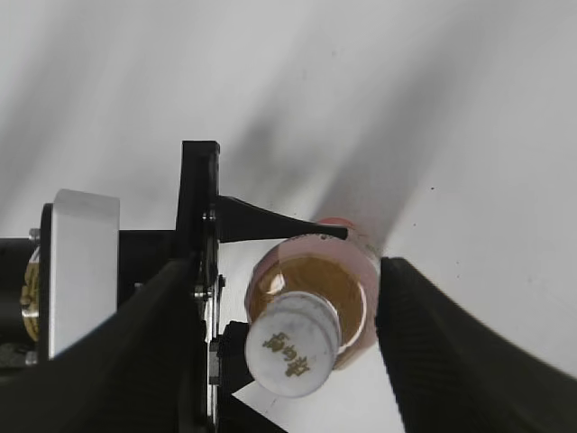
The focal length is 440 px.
From the wrist cam's viewpoint, getting the tool on the cap at (294, 352) means going down.
The distance between the lens and the cap at (294, 352) is 15 cm.
